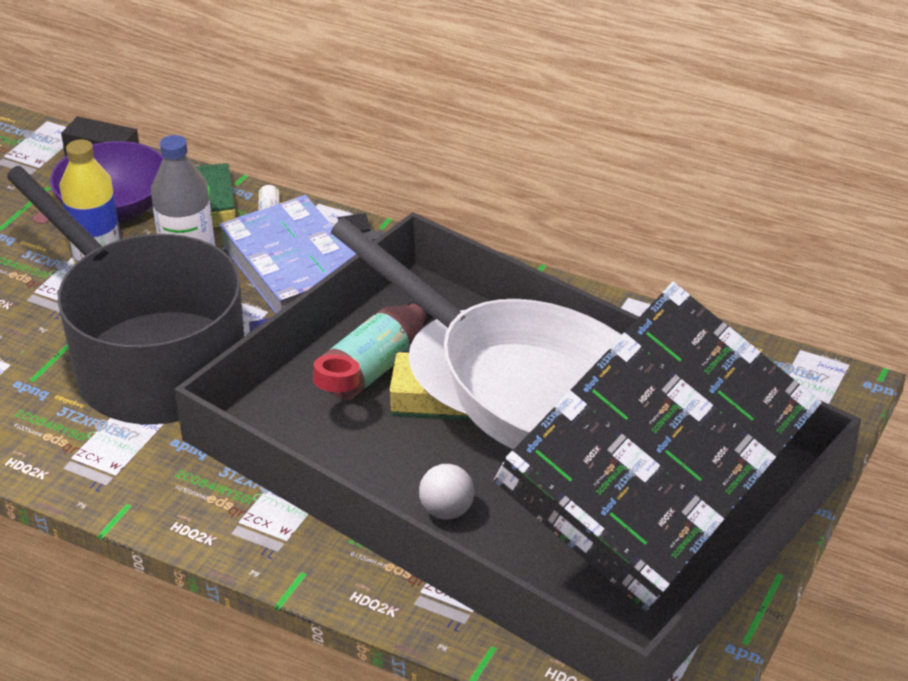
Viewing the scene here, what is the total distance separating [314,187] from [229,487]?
99.2 centimetres

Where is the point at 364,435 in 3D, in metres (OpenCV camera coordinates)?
(-0.097, 0.104, 1.984)

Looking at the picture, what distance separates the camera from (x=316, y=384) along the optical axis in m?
1.958

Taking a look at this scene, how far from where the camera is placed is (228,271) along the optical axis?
2059 mm

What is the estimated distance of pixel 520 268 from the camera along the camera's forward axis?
209.5 centimetres

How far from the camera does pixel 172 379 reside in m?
1.968

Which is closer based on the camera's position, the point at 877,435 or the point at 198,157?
the point at 877,435

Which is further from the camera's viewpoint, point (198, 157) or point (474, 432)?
point (198, 157)

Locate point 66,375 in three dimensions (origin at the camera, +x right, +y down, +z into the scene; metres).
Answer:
(-0.440, 0.040, 2.071)

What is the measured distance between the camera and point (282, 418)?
2006mm

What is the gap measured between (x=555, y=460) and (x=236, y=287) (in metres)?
0.501

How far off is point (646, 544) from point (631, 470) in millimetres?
76

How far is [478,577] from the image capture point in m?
1.757

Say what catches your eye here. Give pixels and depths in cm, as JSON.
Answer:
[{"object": "book", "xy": [284, 249], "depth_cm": 219.3}, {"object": "box", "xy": [656, 444], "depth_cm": 175.0}]

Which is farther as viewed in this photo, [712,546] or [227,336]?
[227,336]

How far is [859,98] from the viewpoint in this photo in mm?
2288

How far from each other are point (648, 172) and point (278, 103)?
0.606m

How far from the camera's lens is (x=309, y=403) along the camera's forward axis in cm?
202.5
